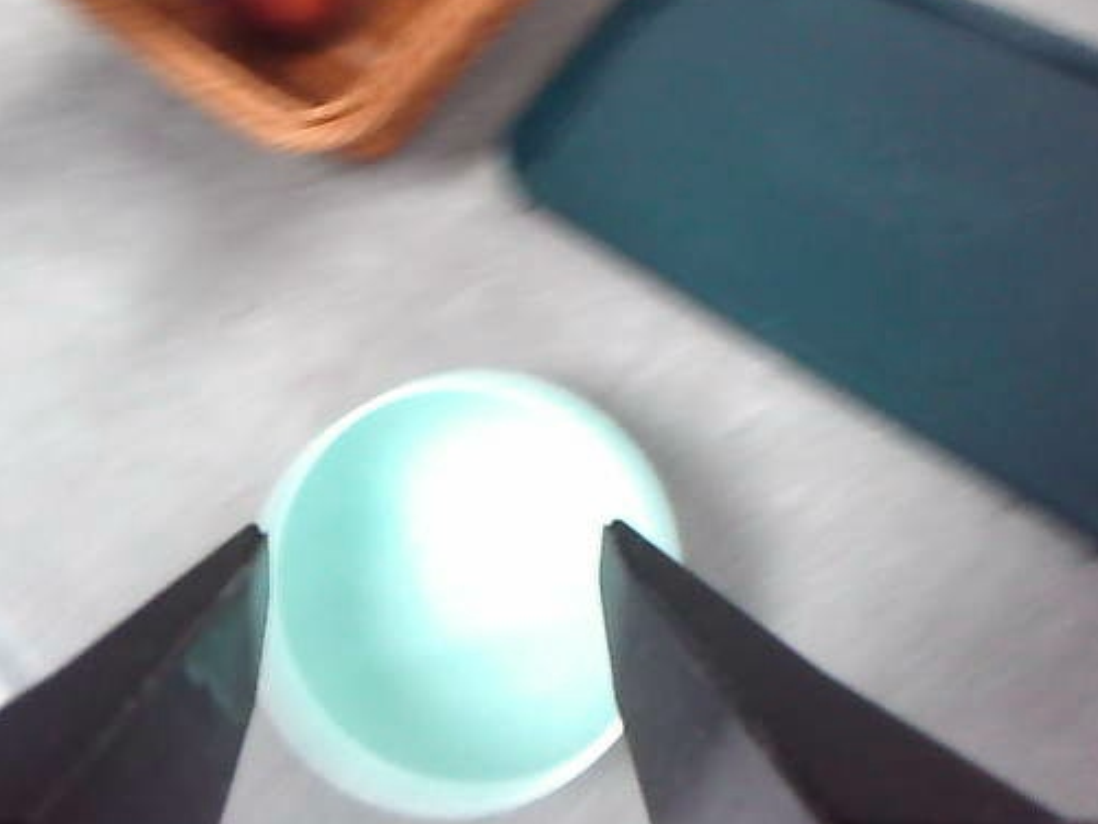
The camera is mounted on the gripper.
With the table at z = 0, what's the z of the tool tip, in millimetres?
211 mm.

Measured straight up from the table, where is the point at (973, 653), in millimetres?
0 mm.

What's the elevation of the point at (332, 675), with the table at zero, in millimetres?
28 mm.

